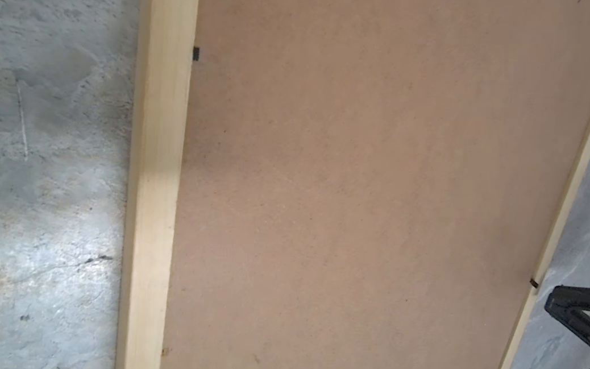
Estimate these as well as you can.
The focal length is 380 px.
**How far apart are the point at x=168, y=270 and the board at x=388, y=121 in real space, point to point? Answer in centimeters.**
approx. 12.6 cm

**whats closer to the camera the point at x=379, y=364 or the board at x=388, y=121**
the board at x=388, y=121

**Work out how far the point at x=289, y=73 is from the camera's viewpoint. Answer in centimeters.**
approx. 16.0 cm

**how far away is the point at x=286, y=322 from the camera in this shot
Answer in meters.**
approx. 0.200 m

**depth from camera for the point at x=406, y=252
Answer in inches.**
approx. 9.6 in

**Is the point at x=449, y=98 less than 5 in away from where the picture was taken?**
no

